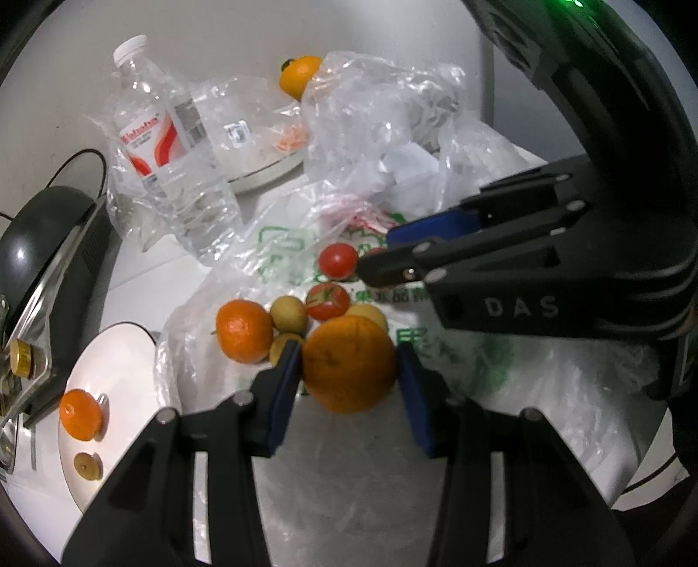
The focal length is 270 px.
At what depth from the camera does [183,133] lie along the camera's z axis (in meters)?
0.148

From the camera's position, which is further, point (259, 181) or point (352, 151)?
point (259, 181)

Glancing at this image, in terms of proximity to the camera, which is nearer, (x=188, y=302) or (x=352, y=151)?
(x=188, y=302)

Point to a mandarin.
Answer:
(80, 414)

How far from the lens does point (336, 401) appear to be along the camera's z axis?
10.1 centimetres

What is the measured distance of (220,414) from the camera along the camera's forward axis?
0.066 metres

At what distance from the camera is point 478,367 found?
0.439 feet

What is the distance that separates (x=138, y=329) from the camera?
156mm

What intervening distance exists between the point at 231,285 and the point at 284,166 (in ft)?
0.601

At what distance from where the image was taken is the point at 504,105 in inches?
15.35

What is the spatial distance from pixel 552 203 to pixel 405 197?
0.334 ft

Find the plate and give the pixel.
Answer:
[117, 362]

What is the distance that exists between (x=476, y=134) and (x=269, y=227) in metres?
0.178

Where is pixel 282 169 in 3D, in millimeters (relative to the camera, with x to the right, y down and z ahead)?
(-77, -134, 294)

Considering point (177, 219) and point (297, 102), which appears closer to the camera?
point (177, 219)

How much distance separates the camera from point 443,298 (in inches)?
2.86

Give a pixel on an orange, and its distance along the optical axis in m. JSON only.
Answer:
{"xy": [349, 364], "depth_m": 0.100}

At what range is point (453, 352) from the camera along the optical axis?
144 mm

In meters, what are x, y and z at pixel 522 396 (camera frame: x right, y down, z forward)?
(0.098, 0.064, 0.115)

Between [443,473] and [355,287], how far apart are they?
0.133 meters
